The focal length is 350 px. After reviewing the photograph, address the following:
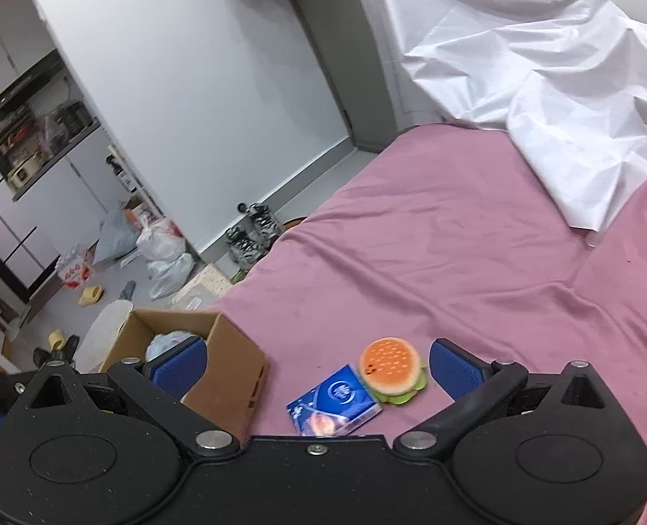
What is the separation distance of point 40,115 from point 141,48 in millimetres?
1686

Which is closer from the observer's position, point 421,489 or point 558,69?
point 421,489

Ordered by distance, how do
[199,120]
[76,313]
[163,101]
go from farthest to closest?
[76,313] > [199,120] > [163,101]

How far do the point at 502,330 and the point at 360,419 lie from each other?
135mm

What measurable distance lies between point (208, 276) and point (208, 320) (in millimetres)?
1011

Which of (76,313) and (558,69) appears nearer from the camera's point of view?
(558,69)

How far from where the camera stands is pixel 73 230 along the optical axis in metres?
1.862

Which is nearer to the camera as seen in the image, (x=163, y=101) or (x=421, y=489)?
(x=421, y=489)

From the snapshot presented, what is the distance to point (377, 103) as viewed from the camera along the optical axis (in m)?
1.272

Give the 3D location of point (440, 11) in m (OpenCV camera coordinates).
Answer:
(0.220, -0.462, 0.491)

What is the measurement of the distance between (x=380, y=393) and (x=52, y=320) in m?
2.240

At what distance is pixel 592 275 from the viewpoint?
24.0 centimetres

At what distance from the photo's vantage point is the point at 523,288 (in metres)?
0.274

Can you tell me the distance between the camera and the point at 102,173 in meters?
1.865

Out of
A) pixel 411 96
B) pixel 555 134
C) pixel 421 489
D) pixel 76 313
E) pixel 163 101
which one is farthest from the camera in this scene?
pixel 76 313

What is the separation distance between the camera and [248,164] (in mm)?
1324

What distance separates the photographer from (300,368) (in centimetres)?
32.4

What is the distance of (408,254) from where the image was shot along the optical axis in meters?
0.364

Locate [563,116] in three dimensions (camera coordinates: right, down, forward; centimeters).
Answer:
(36.1, -21.6, 39.3)

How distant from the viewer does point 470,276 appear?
0.310m

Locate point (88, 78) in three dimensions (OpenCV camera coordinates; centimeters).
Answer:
(-77.4, -60.5, 83.0)

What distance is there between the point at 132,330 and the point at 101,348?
1175 mm

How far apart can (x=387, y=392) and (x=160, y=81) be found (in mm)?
1205
